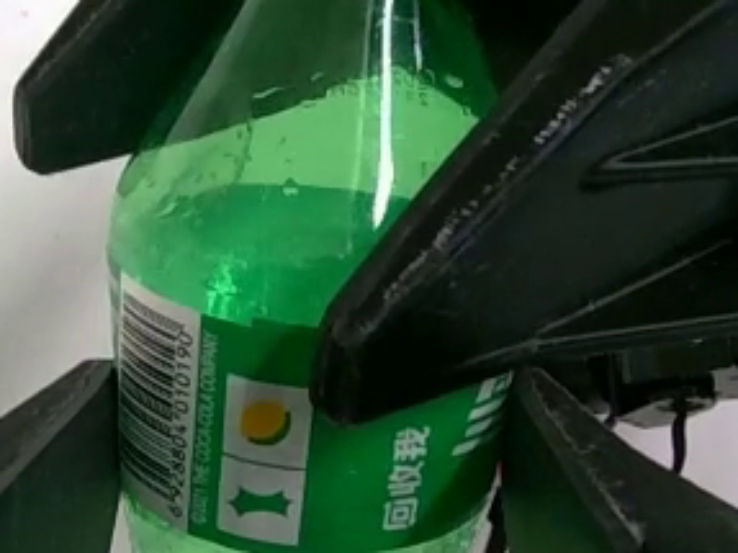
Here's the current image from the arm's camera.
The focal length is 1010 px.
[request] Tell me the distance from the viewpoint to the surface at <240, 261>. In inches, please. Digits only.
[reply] 4.8
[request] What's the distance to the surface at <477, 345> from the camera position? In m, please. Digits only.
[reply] 0.122
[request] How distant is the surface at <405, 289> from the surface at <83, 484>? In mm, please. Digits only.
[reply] 48
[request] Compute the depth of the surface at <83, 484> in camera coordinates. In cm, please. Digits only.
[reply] 12.3
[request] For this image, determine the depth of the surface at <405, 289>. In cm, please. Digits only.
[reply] 10.9
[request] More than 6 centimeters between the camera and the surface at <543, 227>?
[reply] yep
